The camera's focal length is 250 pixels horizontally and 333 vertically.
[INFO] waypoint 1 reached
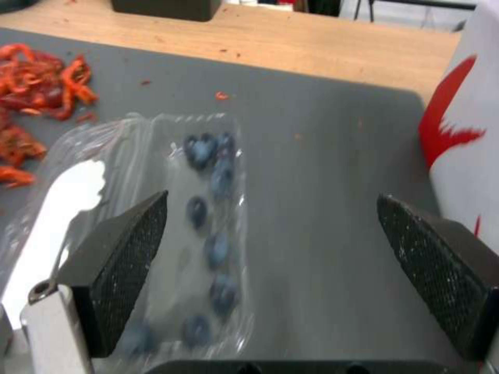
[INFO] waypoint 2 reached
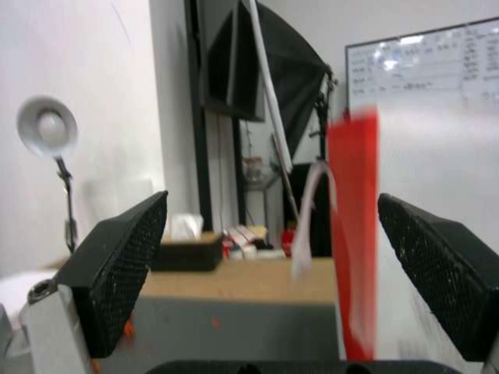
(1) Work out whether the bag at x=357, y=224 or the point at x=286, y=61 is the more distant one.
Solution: The point at x=286, y=61.
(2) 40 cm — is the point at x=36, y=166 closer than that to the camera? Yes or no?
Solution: No.
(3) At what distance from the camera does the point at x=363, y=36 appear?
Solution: 235.1 cm.
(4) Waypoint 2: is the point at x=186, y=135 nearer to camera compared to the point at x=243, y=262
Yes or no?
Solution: No.
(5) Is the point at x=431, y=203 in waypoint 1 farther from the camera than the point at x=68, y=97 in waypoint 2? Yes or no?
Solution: No.
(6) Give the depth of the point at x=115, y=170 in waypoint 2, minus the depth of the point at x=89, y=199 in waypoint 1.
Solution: 71.9 cm.
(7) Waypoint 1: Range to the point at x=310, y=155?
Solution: 29.8 cm.
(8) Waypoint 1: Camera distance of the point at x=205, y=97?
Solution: 36.1 cm.
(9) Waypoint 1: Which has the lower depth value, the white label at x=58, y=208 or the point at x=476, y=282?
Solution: The point at x=476, y=282.
